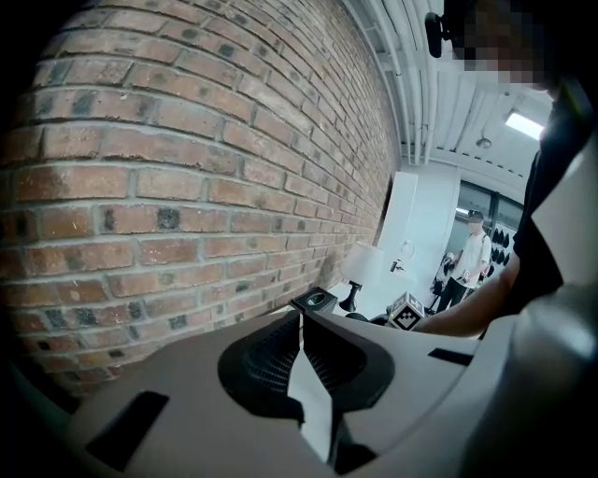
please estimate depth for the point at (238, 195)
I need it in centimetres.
28.3 cm
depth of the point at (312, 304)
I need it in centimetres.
56.0 cm
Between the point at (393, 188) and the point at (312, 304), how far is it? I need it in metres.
1.655 m
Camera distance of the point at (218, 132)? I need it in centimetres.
20.5 cm
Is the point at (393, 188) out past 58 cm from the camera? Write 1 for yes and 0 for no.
1
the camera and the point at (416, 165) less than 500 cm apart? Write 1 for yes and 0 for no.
1
